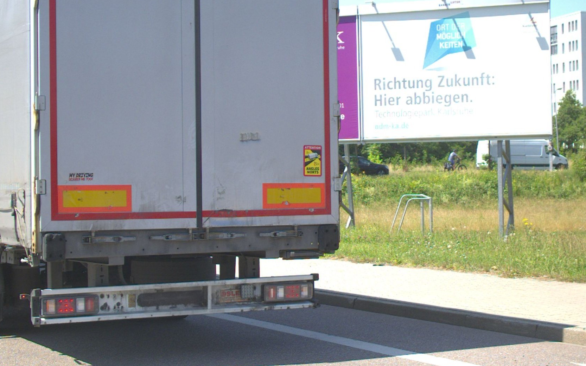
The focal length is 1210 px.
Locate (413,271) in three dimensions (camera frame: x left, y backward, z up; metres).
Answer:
(-1.61, -16.12, -1.17)

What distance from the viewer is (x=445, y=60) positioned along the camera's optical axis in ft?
115

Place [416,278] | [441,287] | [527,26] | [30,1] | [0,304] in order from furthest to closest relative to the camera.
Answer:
[527,26] → [416,278] → [441,287] → [0,304] → [30,1]

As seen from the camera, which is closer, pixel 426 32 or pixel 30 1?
pixel 30 1

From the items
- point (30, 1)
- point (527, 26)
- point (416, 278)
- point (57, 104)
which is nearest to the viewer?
point (57, 104)

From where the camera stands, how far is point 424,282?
48.0 ft

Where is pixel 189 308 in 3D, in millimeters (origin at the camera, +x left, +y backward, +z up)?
(777, -9059, -937)

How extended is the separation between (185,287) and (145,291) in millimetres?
559

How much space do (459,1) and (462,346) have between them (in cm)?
2552

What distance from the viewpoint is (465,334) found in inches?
439

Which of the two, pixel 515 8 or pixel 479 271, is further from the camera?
pixel 515 8

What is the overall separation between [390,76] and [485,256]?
63.5ft

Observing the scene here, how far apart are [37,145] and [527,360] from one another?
410 centimetres

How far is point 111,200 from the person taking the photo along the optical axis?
841 centimetres

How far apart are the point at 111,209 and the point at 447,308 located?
4.97 metres

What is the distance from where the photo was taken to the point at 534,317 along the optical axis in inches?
444

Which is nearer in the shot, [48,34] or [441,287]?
[48,34]

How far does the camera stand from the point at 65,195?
8288 millimetres

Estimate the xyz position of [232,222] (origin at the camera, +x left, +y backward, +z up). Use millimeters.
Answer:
(443, -8840, -285)

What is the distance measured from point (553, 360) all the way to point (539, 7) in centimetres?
2573

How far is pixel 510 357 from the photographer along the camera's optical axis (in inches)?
376

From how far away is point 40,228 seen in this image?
28.4ft

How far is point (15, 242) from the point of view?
29.0 feet
